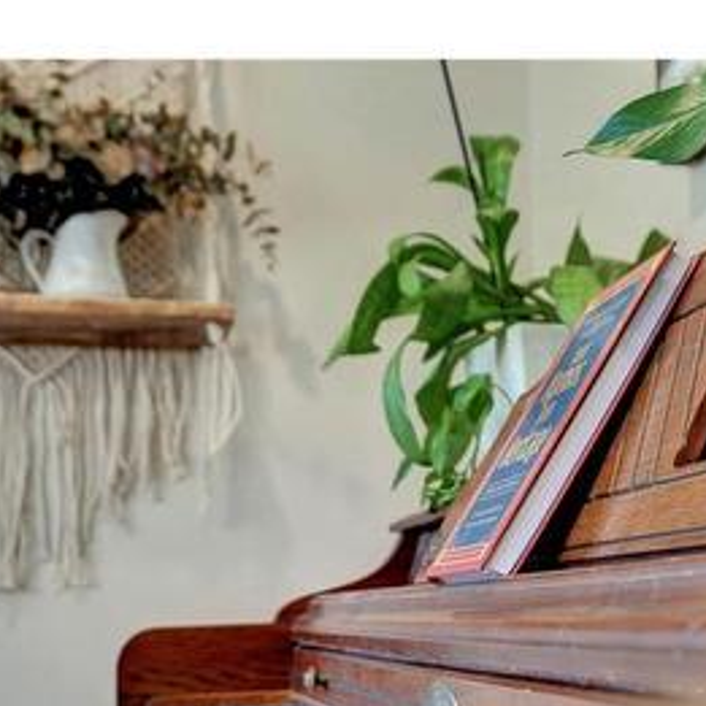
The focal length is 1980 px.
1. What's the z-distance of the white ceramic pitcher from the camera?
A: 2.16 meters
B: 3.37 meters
B: 3.37 meters
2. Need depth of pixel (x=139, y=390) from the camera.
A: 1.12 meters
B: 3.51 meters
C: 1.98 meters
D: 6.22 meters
B: 3.51 meters
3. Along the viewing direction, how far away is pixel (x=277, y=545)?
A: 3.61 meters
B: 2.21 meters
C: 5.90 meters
A: 3.61 meters
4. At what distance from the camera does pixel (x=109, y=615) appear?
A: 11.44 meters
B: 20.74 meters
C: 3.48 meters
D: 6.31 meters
C: 3.48 meters
